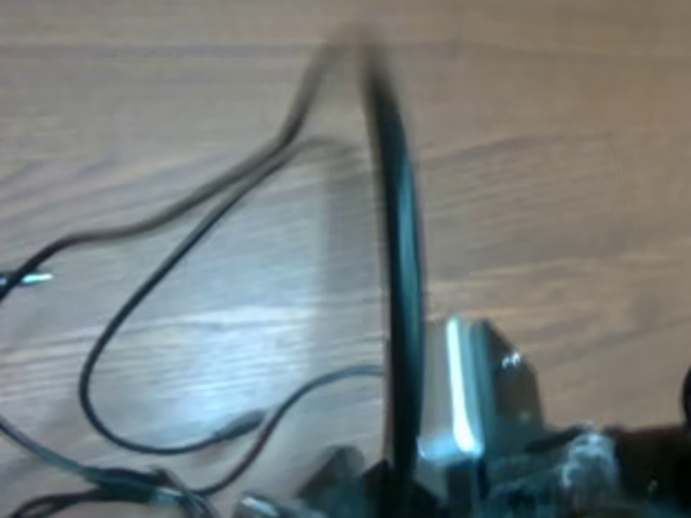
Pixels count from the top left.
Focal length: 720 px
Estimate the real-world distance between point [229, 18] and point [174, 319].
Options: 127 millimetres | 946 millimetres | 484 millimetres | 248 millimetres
248 millimetres

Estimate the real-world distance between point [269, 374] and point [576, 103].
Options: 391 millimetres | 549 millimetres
391 millimetres

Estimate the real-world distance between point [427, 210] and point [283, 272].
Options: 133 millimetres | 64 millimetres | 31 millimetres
133 millimetres

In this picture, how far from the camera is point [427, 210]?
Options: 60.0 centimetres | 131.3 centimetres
60.0 centimetres

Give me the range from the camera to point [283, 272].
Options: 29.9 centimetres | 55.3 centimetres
55.3 centimetres

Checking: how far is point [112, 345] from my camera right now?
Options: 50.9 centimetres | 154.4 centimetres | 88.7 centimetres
50.9 centimetres

